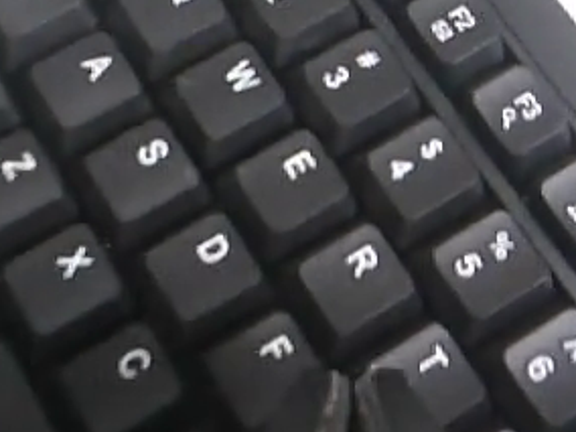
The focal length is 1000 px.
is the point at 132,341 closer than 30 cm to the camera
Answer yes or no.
yes
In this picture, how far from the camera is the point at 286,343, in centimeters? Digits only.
14.8
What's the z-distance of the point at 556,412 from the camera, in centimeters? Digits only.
14.3
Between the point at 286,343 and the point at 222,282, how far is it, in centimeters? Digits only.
1.4
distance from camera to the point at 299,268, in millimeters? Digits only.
151
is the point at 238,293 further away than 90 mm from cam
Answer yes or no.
yes
